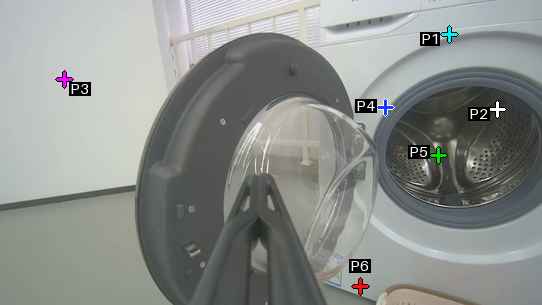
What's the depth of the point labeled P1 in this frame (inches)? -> 15.8 inches
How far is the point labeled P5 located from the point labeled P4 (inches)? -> 17.2 inches
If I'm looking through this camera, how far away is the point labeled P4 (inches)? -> 20.1 inches
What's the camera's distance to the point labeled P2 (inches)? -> 25.0 inches
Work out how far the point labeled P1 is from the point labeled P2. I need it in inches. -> 15.5 inches
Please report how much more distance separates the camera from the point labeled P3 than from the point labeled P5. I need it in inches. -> 8.1 inches
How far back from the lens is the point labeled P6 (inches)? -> 26.0 inches
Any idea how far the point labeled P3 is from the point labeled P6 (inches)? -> 57.6 inches
